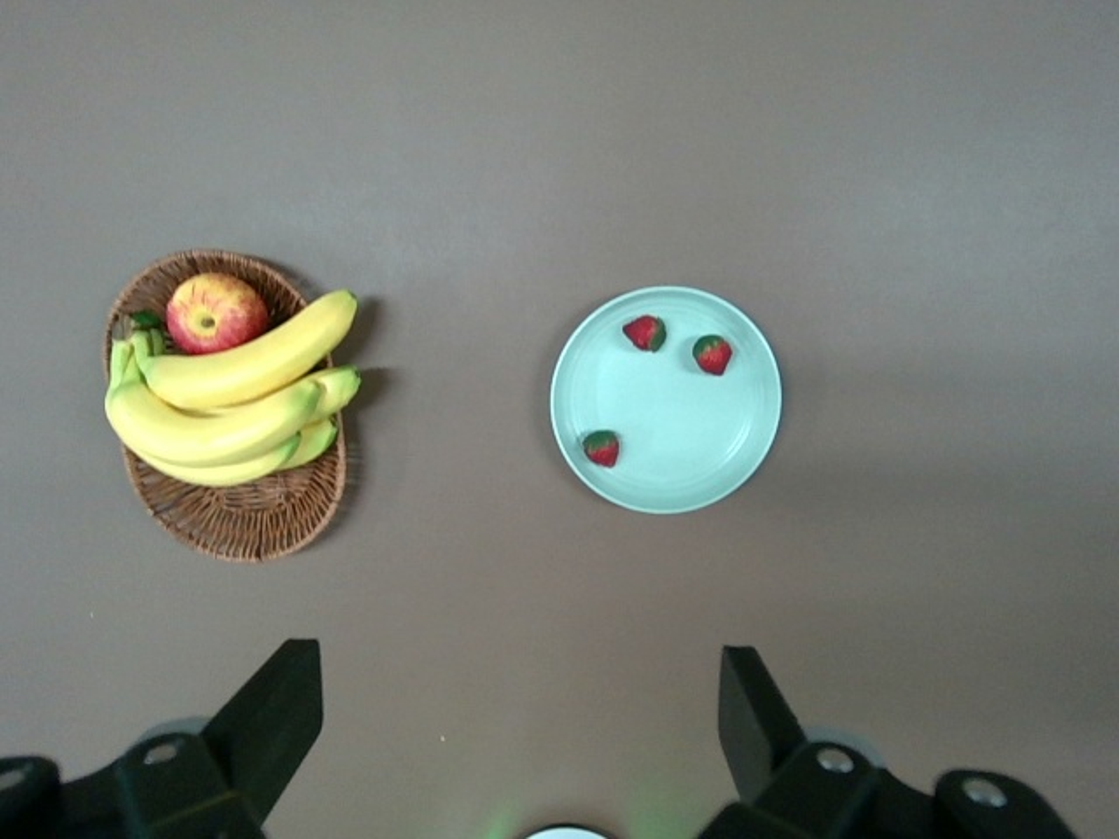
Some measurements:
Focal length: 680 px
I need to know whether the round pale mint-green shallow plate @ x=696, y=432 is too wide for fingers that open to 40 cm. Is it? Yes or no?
no
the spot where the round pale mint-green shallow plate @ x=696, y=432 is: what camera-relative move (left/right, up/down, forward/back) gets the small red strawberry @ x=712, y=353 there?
left: 1 cm; down: 7 cm; forward: 4 cm
